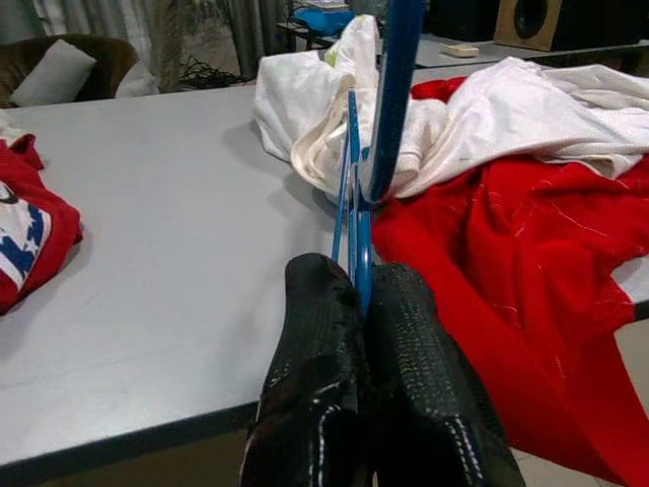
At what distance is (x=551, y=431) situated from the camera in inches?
6.73

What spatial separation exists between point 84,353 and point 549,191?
294 millimetres

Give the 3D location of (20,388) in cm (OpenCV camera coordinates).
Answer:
(-14.5, 7.1, 19.7)

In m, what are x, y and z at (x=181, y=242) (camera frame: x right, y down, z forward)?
(-0.105, 0.003, 0.304)

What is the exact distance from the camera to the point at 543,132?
31.8cm

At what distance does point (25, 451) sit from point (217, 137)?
16.22 inches

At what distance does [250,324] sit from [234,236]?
0.321ft

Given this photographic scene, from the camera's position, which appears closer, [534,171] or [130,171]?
[534,171]

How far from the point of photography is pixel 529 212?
252mm

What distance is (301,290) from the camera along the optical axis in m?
0.081

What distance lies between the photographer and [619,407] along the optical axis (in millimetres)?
194

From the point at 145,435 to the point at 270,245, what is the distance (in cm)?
15.0

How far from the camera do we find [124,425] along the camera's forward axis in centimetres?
17.9

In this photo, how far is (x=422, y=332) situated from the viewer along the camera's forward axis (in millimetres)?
66

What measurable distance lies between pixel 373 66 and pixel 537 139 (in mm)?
232

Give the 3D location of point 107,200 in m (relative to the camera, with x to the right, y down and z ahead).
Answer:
(-0.193, -0.035, 0.368)

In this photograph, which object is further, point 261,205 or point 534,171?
point 261,205

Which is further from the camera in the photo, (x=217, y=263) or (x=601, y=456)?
(x=217, y=263)

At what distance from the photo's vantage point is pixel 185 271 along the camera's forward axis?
0.273 metres

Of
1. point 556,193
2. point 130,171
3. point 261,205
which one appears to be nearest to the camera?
point 556,193

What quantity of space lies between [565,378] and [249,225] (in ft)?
0.753

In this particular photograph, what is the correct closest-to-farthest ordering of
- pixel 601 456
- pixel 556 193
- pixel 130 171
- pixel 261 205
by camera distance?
pixel 601 456, pixel 556 193, pixel 261 205, pixel 130 171

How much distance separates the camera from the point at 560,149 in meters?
0.313
